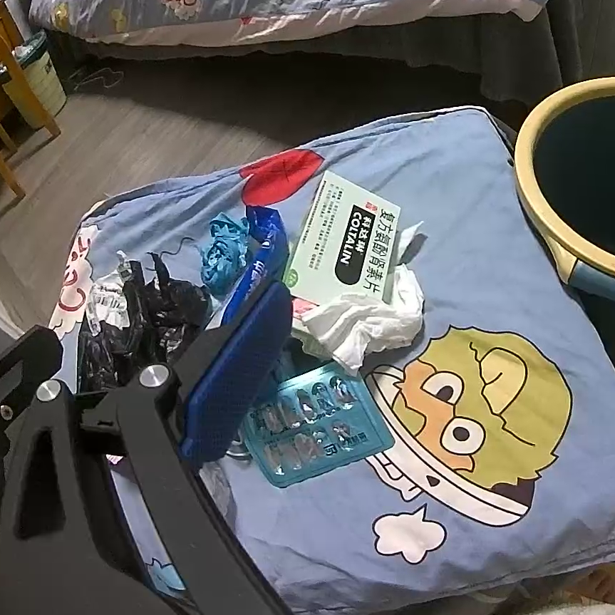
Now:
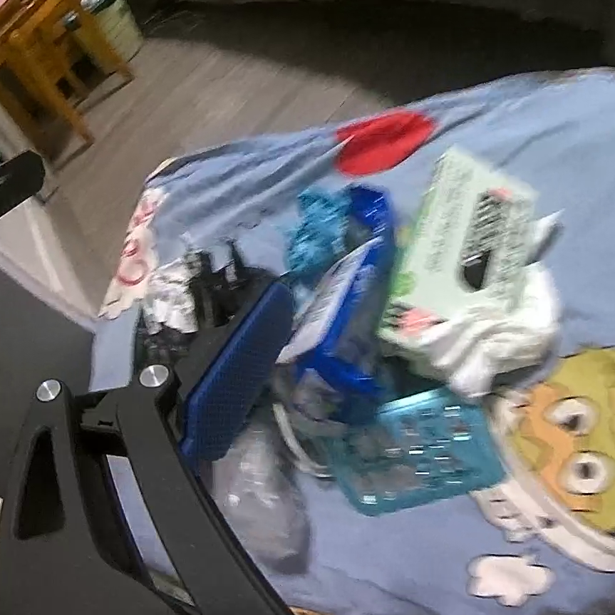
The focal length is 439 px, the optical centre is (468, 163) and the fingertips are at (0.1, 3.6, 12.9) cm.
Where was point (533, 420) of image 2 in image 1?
[411, 392]
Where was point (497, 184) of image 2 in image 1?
[367, 200]
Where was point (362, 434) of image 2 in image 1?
[267, 409]
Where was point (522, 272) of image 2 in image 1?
[392, 270]
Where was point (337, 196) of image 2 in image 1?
[242, 221]
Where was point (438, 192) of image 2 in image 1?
[318, 207]
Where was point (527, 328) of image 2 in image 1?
[396, 312]
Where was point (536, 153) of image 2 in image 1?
[407, 177]
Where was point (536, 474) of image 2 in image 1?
[419, 439]
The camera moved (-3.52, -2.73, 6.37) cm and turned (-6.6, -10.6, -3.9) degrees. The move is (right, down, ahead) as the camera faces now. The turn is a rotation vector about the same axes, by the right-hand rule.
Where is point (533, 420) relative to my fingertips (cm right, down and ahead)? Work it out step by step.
In image 1: (411, 392)
Lens distortion: too large to triangulate
Estimated depth ≈ 22.3 cm
Right of the camera ≈ 3.8 cm
Down from the camera ≈ 15.0 cm
Offset = (right, down, depth) − fingertips = (3.8, 15.0, 22.3) − (0.1, 3.6, 12.9) = (3.7, 11.4, 9.4) cm
Is that point where the fingertips would close? no
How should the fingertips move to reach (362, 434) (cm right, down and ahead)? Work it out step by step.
In image 1: (267, 409)
Lens distortion: noticeable, but triangulation still works here
With the camera's turn undone = (267, 409) rotated by (6.6, 10.6, 3.9) degrees = (354, 324)
Parallax in y = 324 − 434 = -110 px
Pixels from centre = 324 − 163 = 161 px
Depth = (focal length × move down − pixels from centre × move ahead) / parallax = (439 × (-2.73) − 161 × 6.37) / (-110) = (-1198.47 − 1025.57) / (-110) = -2224.04 / (-110) = 20.2 cm
Right of the camera ≈ -5.8 cm
Down from the camera ≈ 14.8 cm
Offset = (right, down, depth) − fingertips = (-5.8, 14.8, 20.2) − (0.1, 3.6, 12.9) = (-5.9, 11.2, 7.3) cm
Is that point where the fingertips would close? no
